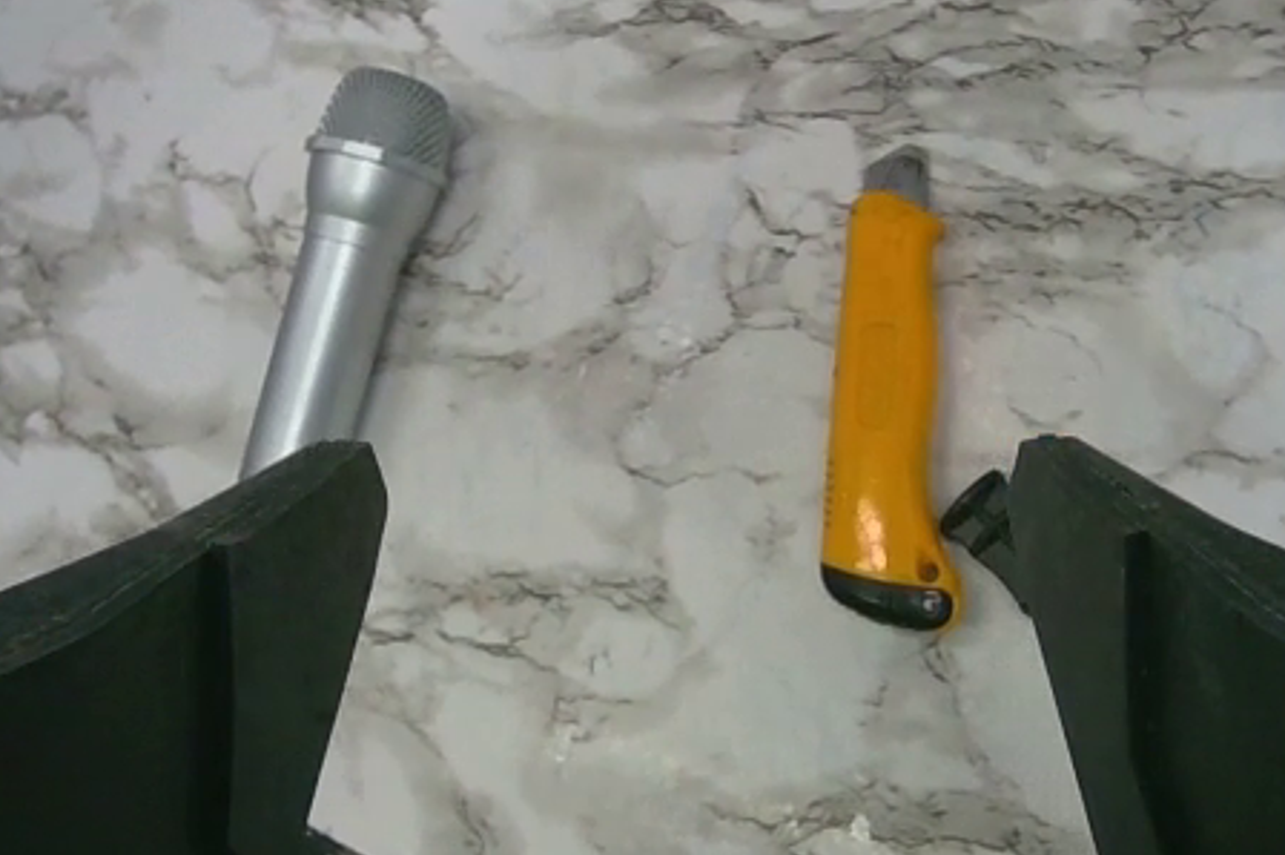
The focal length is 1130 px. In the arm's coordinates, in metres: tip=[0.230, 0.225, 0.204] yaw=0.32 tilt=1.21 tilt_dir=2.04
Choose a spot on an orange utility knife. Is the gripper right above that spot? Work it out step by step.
Orange utility knife: pixel (887, 566)
Going straight down, the gripper lands at: (978, 580)
Error right in the image ≈ -0.019 m
Error up in the image ≈ 0.003 m
Image right, in the arm's axes = (cos(yaw), sin(yaw)) = (cos(0.32), sin(0.32)) = (0.949, 0.315)
Image up, in the arm's axes = (-sin(yaw), cos(yaw)) = (-0.315, 0.949)
Move = error right × image right + error up × image up = -0.019 × (0.949, 0.315) + 0.003 × (-0.315, 0.949) = (-0.019, -0.003) m
Goal = tip + move = (0.230, 0.225) + (-0.019, -0.003) = (0.211, 0.222) m
Distance to move = √((-0.019)² + (-0.003)²) = 0.019 m
Lined up (within 0.02 m)? 0.019 < 0.02, so yes
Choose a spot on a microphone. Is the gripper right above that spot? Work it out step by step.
Microphone: pixel (377, 144)
Going straight down, the gripper lands at: (978, 580)
Error right in the image ≈ -0.182 m
Error up in the image ≈ 0.150 m
Image right, in the arm's axes = (cos(yaw), sin(yaw)) = (cos(0.32), sin(0.32)) = (0.949, 0.315)
Image up, in the arm's axes = (-sin(yaw), cos(yaw)) = (-0.315, 0.949)
Move = error right × image right + error up × image up = -0.182 × (0.949, 0.315) + 0.150 × (-0.315, 0.949) = (-0.220, 0.085) m
Goal = tip + move = (0.230, 0.225) + (-0.220, 0.085) = (0.010, 0.310) m
Distance to move = √((-0.220)² + 0.085²) = 0.236 m
Lined up (within 0.02 m)? 0.236 ≥ 0.02, so no
